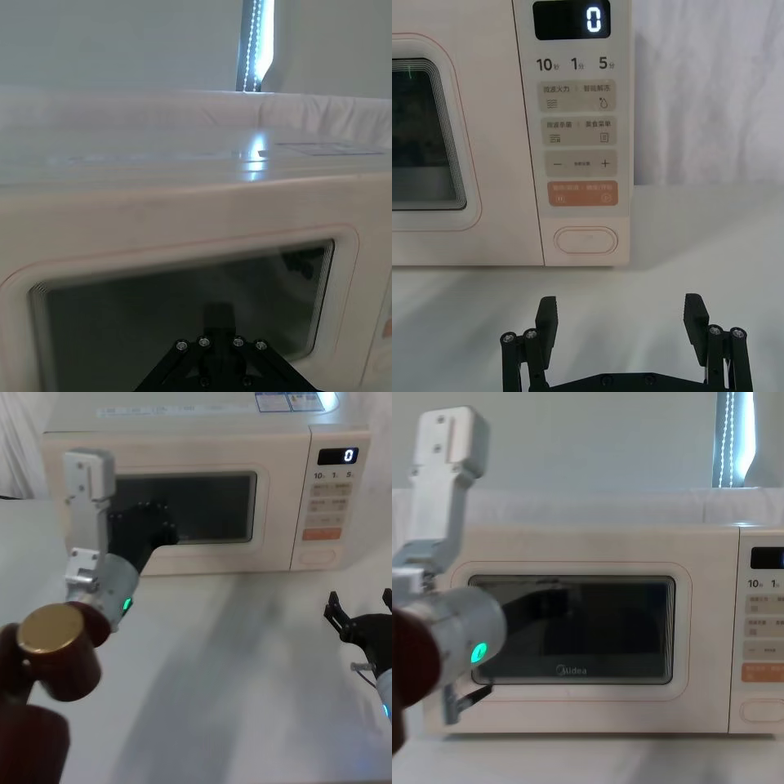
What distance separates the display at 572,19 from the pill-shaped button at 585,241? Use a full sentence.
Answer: The direct distance between the display at 572,19 and the pill-shaped button at 585,241 works out to 179 mm.
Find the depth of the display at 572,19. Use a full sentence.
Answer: Measured from the camera, the display at 572,19 is 222 mm away.
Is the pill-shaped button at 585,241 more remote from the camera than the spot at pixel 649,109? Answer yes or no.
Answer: No.
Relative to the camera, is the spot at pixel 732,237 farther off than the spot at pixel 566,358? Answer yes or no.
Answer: Yes.
